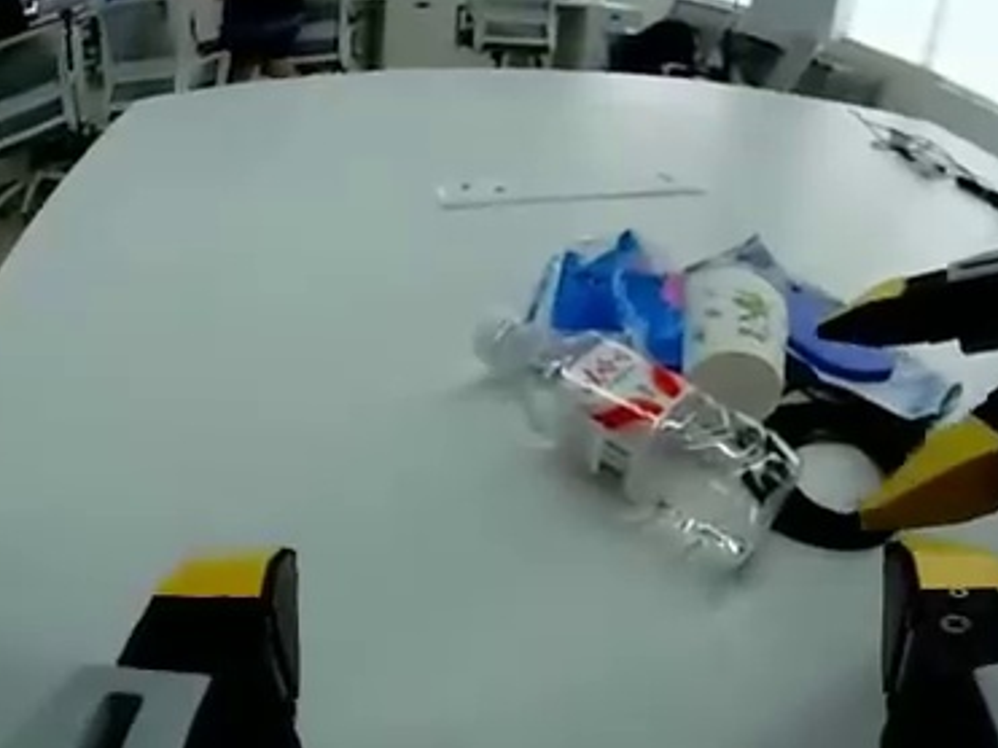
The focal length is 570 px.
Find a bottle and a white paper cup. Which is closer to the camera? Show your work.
Bottle: pixel (668, 439), depth ≈ 23.7 cm
White paper cup: pixel (735, 313), depth ≈ 30.0 cm
Comparison: 23.7 < 30.0
Closer to the camera: bottle
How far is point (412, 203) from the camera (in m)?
0.492
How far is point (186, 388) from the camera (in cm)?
27.1
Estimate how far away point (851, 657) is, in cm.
19.8
